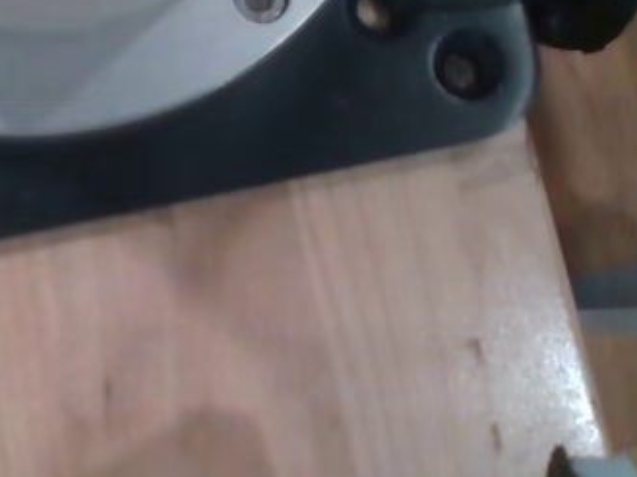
what depth is the wooden tabletop at (250, 357) at
Give it in centimetres. Return JSON.
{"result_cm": 18.9}

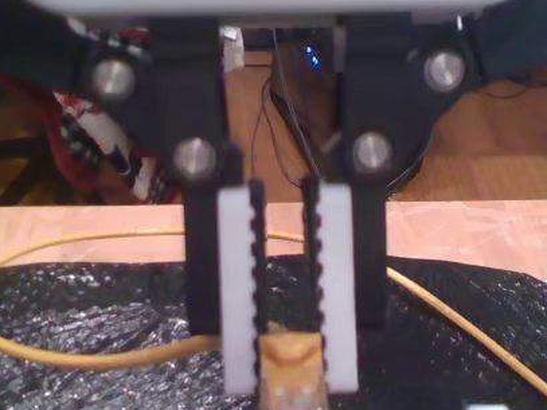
what depth is pixel (274, 98) at
Give it in centimetres. Return JSON.
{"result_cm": 236.7}

